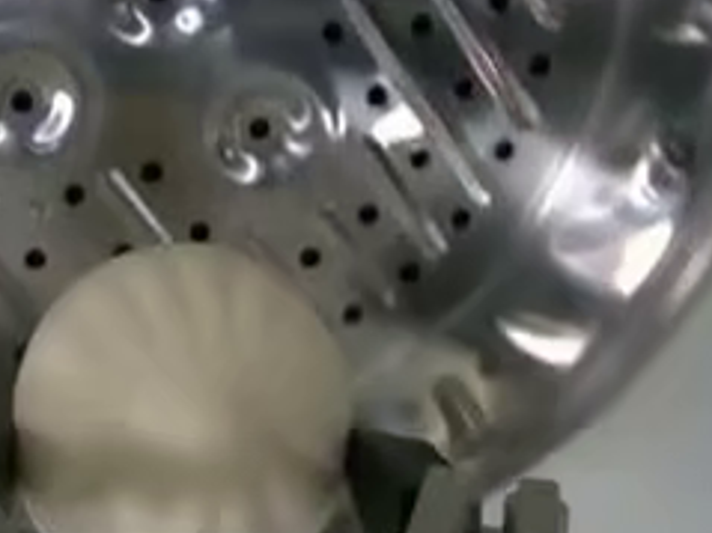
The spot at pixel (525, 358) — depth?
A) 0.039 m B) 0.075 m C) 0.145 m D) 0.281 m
D
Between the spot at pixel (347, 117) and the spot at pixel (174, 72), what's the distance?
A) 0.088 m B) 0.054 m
B
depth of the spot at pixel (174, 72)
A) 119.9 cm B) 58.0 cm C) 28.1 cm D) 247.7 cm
C
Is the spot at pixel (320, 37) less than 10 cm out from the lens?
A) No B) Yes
A
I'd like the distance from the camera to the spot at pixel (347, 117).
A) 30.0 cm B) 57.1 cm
A
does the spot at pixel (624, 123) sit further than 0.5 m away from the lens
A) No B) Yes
A
